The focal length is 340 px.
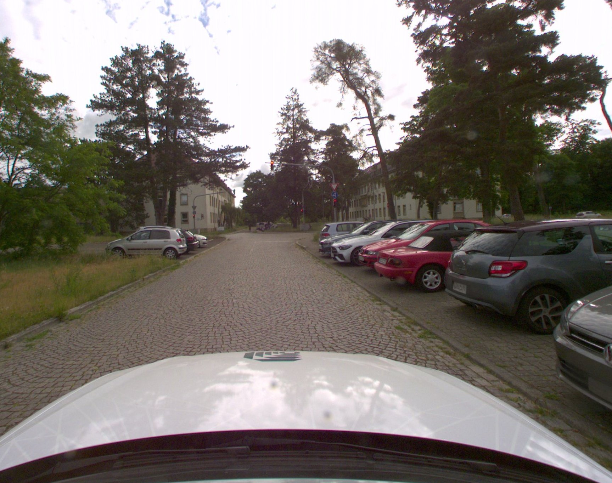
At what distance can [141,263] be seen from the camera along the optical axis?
12.4 m

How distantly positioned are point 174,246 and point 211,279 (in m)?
7.29

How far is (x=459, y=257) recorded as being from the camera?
18.8ft

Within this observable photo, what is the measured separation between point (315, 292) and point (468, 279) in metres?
3.07

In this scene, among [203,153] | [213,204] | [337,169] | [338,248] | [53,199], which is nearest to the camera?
[338,248]

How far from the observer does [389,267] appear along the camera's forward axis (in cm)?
775

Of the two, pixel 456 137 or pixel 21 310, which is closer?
pixel 21 310

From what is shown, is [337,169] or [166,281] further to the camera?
[337,169]

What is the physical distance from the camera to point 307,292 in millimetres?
7532

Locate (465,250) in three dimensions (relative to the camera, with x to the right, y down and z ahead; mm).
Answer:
(2425, 121, 5631)

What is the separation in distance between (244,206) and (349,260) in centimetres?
6312

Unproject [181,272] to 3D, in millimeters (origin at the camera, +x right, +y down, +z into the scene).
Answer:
(-4292, 1048, 11430)

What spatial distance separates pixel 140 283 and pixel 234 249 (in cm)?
1125

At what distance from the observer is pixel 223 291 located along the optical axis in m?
7.62

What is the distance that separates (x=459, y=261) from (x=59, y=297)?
25.2 ft

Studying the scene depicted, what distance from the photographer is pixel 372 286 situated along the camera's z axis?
27.3ft

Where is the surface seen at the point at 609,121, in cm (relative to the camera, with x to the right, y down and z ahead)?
(2963, -1180, 3690)

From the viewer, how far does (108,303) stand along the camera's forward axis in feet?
23.1

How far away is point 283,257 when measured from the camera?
15059mm

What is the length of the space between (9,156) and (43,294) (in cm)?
980

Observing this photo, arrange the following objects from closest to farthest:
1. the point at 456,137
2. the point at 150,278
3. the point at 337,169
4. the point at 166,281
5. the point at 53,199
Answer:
1. the point at 166,281
2. the point at 150,278
3. the point at 53,199
4. the point at 456,137
5. the point at 337,169

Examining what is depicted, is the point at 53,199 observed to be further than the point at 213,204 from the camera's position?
No

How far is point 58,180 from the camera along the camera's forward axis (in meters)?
13.5
